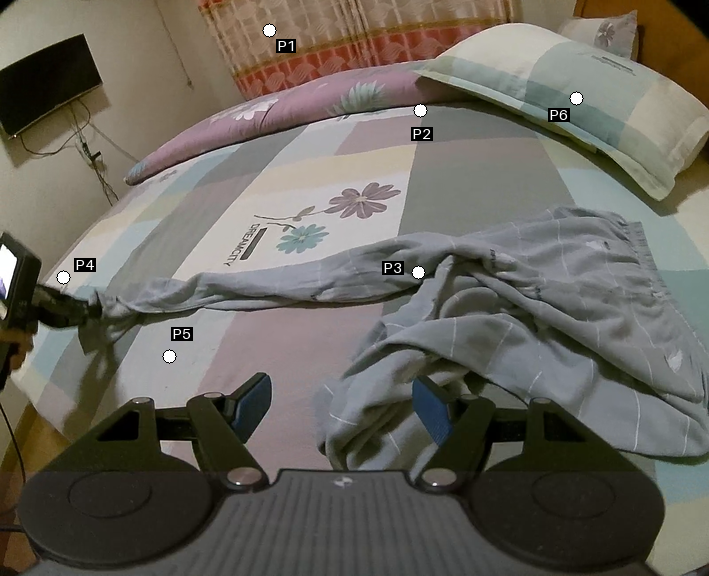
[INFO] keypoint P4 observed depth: 29.3 in.
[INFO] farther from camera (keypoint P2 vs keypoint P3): Keypoint P2.
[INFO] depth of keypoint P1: 69.9 in.
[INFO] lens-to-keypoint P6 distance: 14.7 in.
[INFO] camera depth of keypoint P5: 14.0 in.
